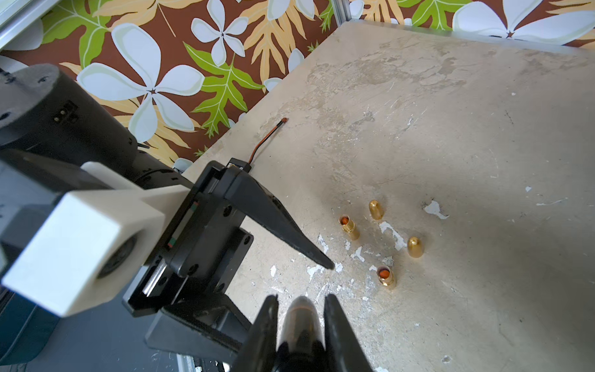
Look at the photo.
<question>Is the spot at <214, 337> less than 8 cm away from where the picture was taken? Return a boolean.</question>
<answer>false</answer>
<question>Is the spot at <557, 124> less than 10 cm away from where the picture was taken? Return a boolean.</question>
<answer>false</answer>
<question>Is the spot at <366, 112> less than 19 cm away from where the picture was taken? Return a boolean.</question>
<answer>false</answer>
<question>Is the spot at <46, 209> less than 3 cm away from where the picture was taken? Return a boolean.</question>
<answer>false</answer>
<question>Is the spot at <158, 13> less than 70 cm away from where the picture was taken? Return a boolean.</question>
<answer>true</answer>
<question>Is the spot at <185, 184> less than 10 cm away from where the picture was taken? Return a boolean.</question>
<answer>false</answer>
